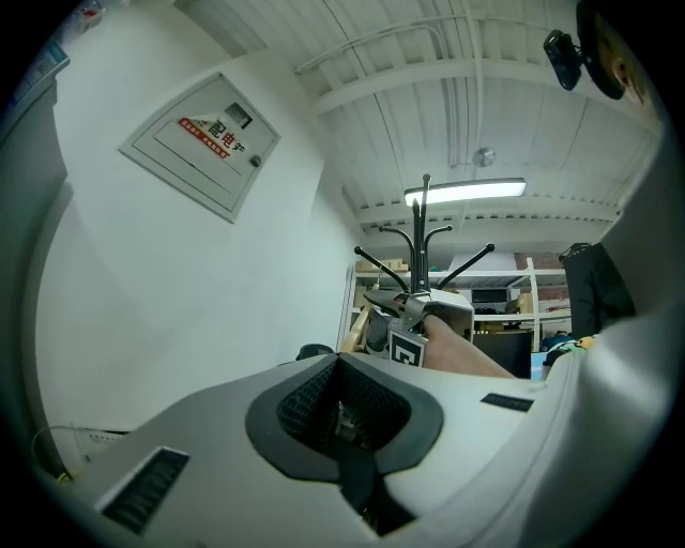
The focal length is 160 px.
Prompt: Give an estimate of the distance between the surface at (267,347) and the surface at (415,302).
Response: 720 mm

Prompt: What's the z-distance of the surface at (338,306) from the camera?
Response: 1770 mm

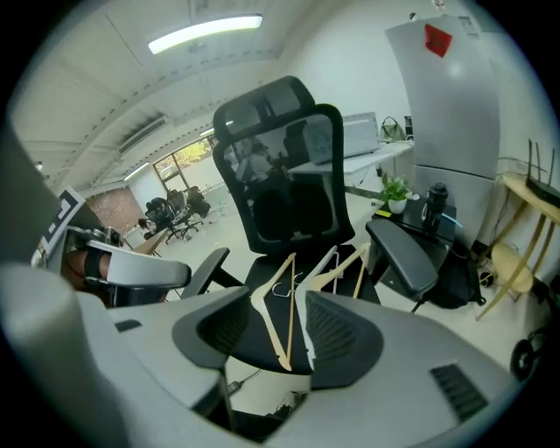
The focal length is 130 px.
Prompt: Give an estimate of the distance between the surface at (188,116) and the surface at (236,216).
Response: 3526 mm

Prompt: What's the z-distance of the surface at (236,185) from the camera?
Response: 513 mm

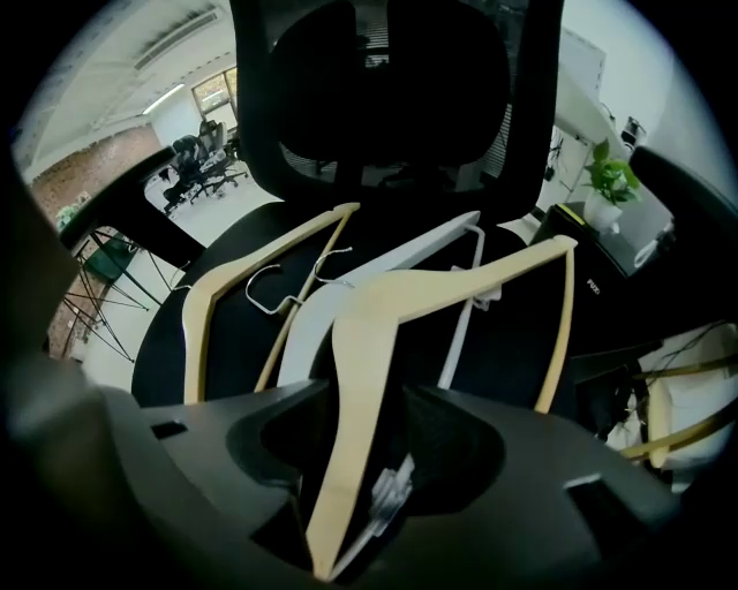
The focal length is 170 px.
Prompt: Give an estimate of the distance between the surface at (287,271) and the surface at (239,214).
Response: 1961 mm

Prompt: What's the z-distance of the surface at (239,214) from the camera?
Response: 1494 mm

